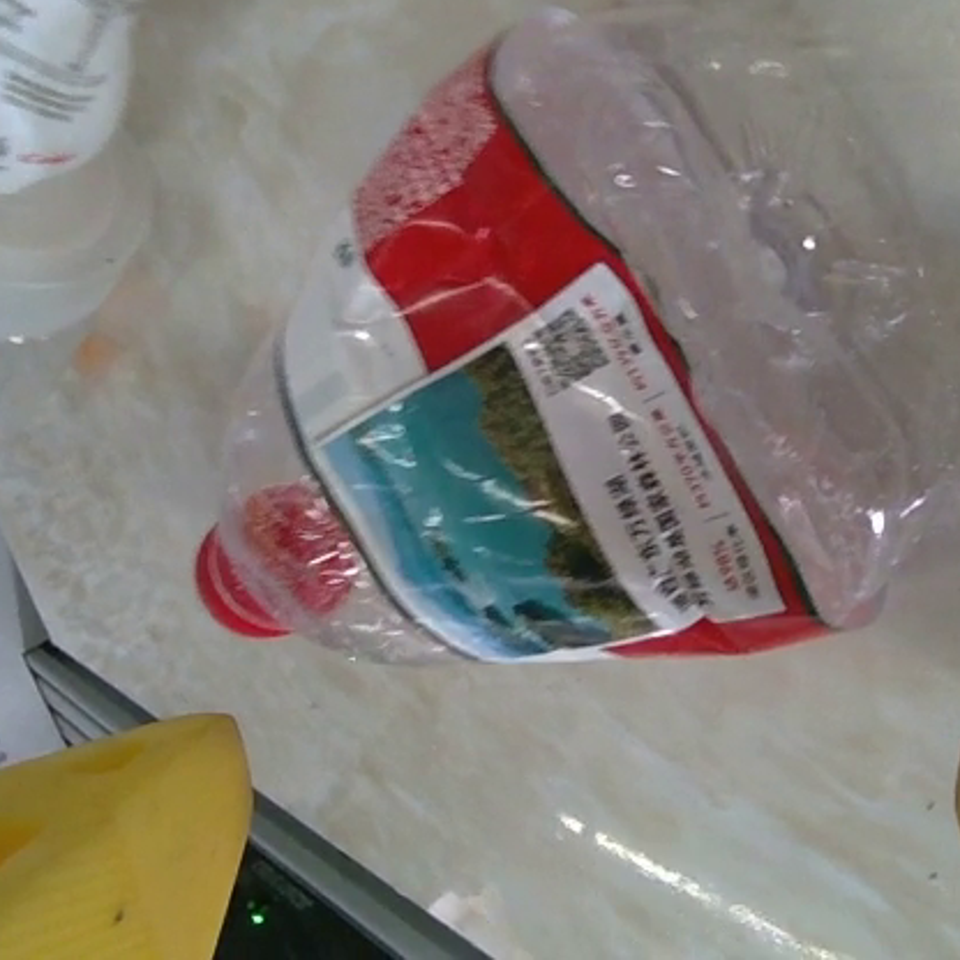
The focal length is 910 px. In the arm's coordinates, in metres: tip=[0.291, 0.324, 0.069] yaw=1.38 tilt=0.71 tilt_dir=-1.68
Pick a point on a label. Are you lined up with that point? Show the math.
Label: at (578, 476)
Spot straight below the gripper: (753, 614)
Error right in the picture ≈ -0.026 m
Error up in the picture ≈ 0.011 m
Picture right, in the arm's axes = (cos(yaw), sin(yaw)) = (cos(1.38), sin(1.38)) = (0.190, 0.982)
Picture up, in the arm's axes = (-sin(yaw), cos(yaw)) = (-0.982, 0.190)
Move = error right · picture right + error up · picture up = -0.026 · (0.190, 0.982) + 0.011 · (-0.982, 0.190) = (-0.016, -0.023) m
Goal = tip + move = (0.291, 0.324) + (-0.016, -0.023) = (0.275, 0.301) m
Length of the move = √((-0.016)² + (-0.023)²) = 0.028 m
Lined up (within 0.02 m)? 0.028 ≥ 0.02, so no
